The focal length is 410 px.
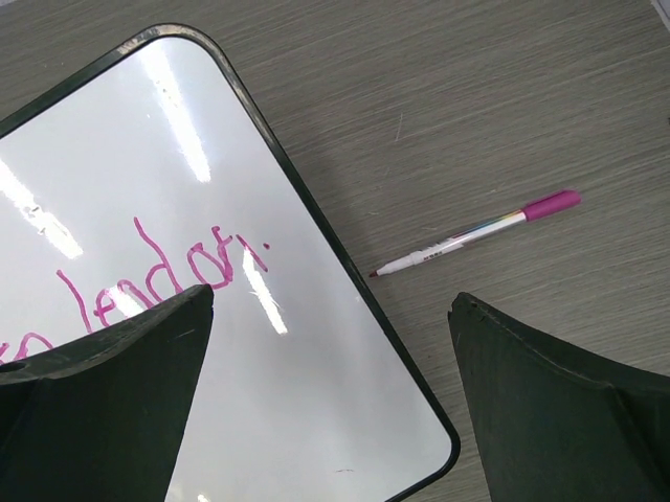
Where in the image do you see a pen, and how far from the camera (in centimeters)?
[476,233], 31.3 centimeters

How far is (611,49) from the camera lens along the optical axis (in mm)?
339

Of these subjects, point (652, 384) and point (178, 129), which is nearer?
point (652, 384)

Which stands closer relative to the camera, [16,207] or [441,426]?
[16,207]

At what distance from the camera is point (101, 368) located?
80 mm

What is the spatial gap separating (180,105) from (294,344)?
0.436ft

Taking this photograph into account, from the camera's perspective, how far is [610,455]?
64 mm

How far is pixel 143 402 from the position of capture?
3.85 inches

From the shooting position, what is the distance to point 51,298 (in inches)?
7.99

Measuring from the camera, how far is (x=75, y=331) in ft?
0.684

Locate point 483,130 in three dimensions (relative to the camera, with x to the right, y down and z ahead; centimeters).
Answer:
(12.2, -10.1, 34.1)

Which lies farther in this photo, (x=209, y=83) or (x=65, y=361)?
(x=209, y=83)

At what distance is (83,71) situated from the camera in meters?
0.179

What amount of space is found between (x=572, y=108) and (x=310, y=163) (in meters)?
0.222

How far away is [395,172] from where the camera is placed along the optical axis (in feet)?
1.131

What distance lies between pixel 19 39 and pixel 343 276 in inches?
19.32

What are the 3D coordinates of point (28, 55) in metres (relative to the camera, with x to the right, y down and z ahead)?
(-0.335, -0.212, 0.441)

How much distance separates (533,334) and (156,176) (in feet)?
0.564
